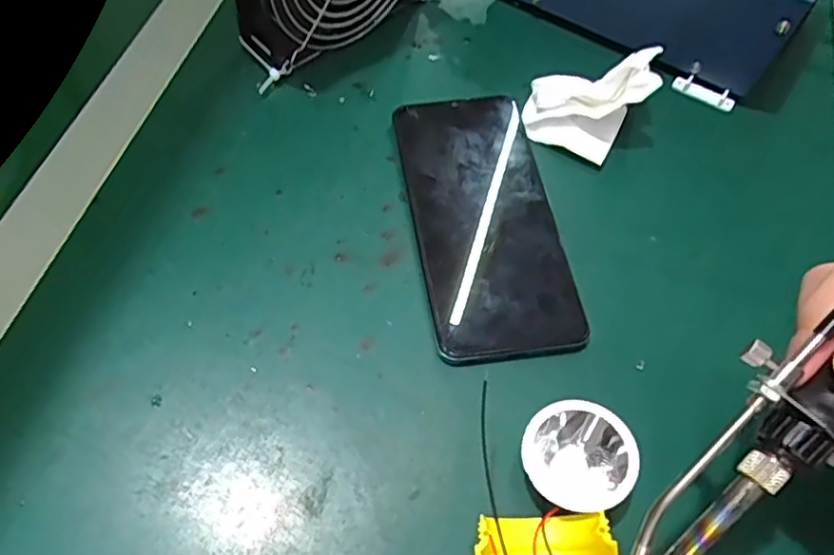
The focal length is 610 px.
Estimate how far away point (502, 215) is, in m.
0.32
